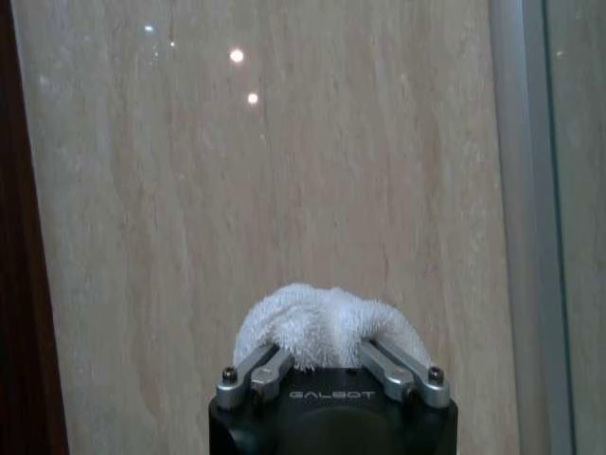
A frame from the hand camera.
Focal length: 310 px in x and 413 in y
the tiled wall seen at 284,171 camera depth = 0.31 m.
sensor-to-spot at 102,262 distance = 0.30 m.
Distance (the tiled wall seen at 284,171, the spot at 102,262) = 0.19 m.
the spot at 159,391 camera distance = 0.31 m.
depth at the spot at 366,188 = 0.32 m.
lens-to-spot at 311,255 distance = 0.32 m.
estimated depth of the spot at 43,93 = 0.30 m.
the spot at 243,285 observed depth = 0.31 m.
